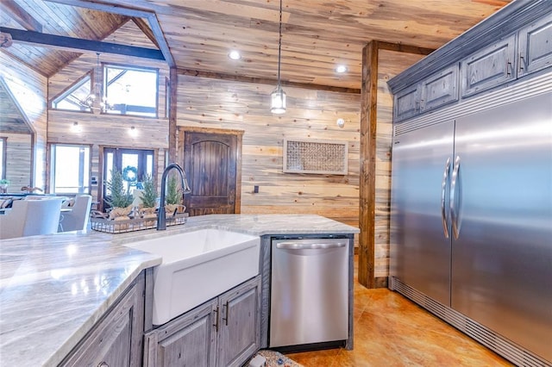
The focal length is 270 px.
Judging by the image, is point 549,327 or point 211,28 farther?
point 211,28

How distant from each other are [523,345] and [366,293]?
1.41 metres

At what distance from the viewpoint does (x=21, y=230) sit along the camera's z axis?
10.7ft

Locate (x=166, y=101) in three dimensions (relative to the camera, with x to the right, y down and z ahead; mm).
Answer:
(-3442, -2578, 8492)

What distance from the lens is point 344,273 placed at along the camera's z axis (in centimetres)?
192

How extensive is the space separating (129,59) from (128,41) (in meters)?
0.84

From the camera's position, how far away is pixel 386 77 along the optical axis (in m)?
3.26

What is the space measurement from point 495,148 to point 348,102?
9.62ft

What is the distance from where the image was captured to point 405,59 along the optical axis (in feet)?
10.8

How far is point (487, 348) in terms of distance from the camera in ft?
6.50

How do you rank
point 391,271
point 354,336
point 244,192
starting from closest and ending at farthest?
point 354,336 → point 391,271 → point 244,192

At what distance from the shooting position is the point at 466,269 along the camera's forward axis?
2143 mm

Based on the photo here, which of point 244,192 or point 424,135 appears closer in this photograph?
point 424,135

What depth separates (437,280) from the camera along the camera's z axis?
7.97ft

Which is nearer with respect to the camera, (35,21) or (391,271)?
(391,271)

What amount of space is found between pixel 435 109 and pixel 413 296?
6.14ft

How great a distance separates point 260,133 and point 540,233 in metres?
3.39

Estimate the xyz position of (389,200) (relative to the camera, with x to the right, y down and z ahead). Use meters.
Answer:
(1.34, 0.20, 3.21)

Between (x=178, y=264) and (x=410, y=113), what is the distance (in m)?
2.79

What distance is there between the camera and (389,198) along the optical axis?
3217 millimetres

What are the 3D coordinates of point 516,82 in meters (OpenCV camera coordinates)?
(1.64, -0.69, 1.85)

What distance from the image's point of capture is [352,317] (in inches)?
77.7

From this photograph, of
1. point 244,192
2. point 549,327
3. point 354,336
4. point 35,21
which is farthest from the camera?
point 35,21
